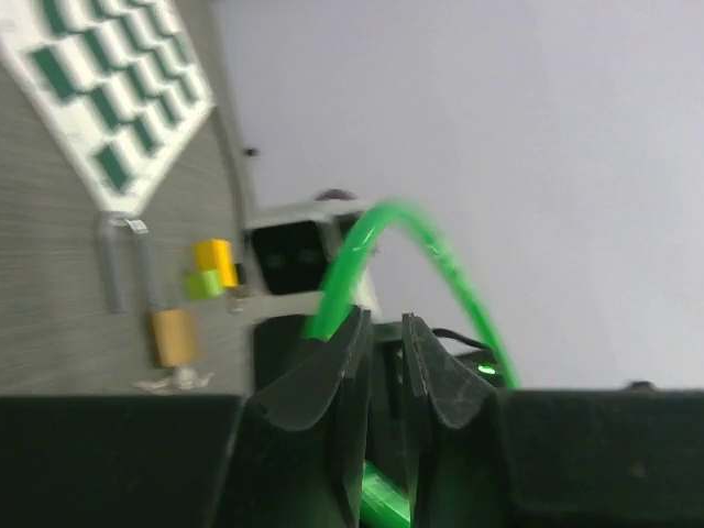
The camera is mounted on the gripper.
So how far away from us is the brass padlock @ x=174, y=336 in this picture in m? Roughly is fine. -> 0.40
How much distance separates the camera from the point at x=420, y=29 in m? Roughly is fine. -> 0.76
Can you tell how far the point at x=130, y=331 is from the camera in m? Roughly is fine. -> 0.37
